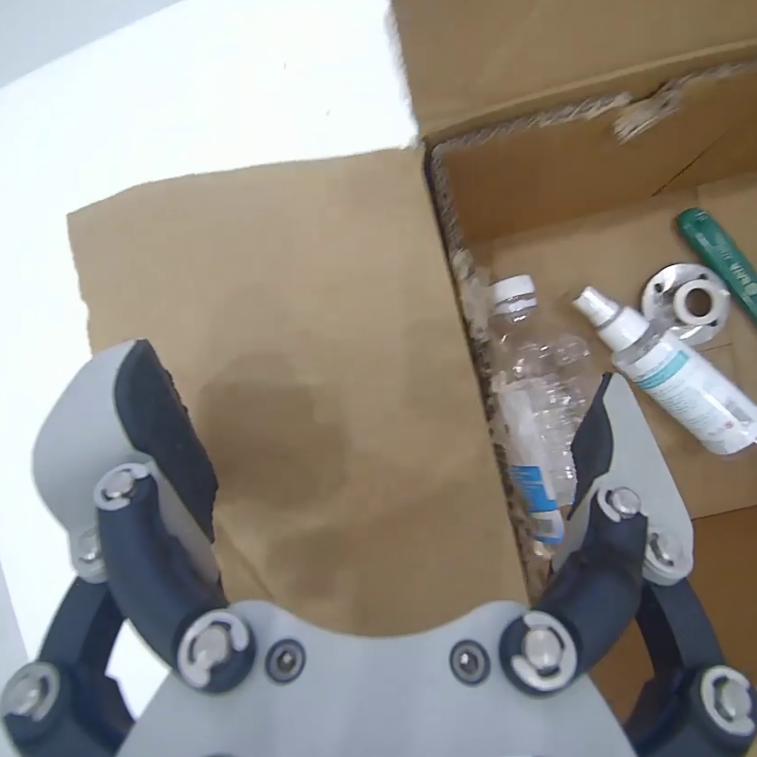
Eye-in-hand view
How long is the white spray bottle @ x=669, y=370 in reality? Measure in m. Roughly is fine. Return JSON.
Answer:
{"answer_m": 0.14}
I'd like to know the width of the white spray bottle @ x=669, y=370. Measure in m. Roughly is fine. Return JSON.
Answer:
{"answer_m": 0.04}
